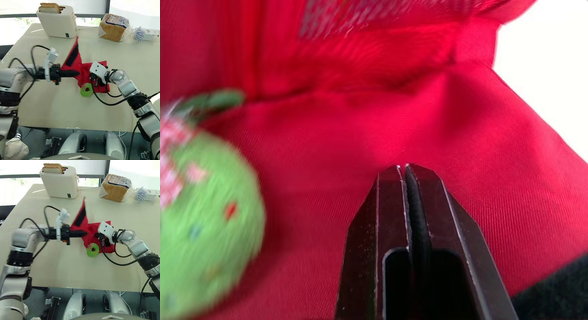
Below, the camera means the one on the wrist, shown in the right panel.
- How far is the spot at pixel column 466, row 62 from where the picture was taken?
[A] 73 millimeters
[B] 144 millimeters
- [B]
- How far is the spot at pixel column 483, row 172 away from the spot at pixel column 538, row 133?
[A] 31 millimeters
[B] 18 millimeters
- [A]
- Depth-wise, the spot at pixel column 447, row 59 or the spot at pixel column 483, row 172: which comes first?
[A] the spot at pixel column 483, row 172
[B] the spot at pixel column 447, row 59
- [A]
